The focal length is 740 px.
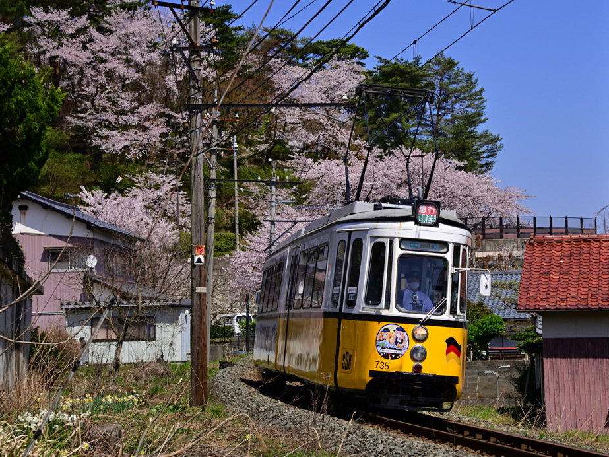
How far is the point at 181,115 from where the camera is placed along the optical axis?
44.6m

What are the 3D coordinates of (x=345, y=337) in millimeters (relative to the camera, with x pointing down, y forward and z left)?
(1528, 10383, -576)

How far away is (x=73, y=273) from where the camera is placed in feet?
106

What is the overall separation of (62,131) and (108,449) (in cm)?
4139

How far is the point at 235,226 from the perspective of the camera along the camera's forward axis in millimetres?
46945

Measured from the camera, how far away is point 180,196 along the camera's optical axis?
1652 inches

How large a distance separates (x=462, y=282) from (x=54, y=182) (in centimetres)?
3445

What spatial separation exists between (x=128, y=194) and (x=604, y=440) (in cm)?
3499

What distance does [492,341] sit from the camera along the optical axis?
3447cm

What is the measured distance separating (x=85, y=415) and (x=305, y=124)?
44.0 meters

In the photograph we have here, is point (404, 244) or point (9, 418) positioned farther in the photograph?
point (404, 244)

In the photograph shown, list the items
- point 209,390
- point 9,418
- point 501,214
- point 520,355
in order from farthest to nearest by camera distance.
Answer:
point 501,214, point 520,355, point 209,390, point 9,418

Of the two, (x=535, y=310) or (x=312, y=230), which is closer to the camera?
(x=312, y=230)

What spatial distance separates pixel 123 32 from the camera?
152 feet

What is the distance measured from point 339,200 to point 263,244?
480cm

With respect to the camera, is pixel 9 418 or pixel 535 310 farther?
pixel 535 310

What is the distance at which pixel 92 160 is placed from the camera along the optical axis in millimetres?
46859

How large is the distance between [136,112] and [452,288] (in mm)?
39375

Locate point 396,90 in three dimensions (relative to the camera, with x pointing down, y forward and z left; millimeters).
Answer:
(-2208, 11769, -1476)

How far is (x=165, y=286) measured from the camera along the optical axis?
3256 centimetres

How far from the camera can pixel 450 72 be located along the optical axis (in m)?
59.2

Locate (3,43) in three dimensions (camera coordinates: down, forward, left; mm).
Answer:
(-4631, 18582, 7526)

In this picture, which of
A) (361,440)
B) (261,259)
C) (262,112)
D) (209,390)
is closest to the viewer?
(361,440)
